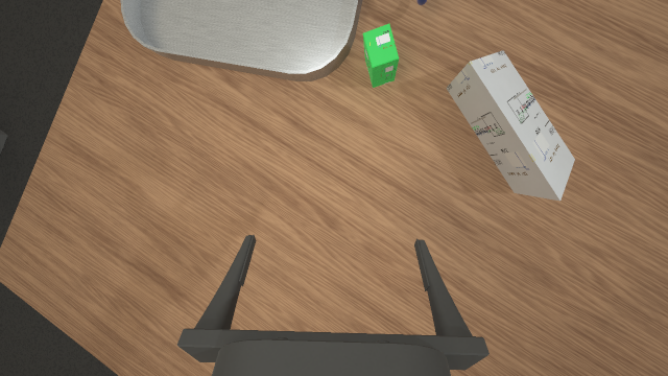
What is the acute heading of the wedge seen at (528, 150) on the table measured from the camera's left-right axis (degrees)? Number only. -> 57
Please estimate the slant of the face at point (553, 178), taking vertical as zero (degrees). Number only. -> 43
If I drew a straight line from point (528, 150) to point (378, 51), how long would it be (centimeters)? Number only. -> 17.1
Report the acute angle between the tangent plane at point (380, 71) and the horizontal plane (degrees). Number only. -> 90
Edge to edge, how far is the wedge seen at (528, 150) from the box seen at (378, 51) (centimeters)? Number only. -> 6.3
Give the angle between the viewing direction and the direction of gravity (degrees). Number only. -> 10
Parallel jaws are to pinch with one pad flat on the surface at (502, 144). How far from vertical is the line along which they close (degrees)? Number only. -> 90
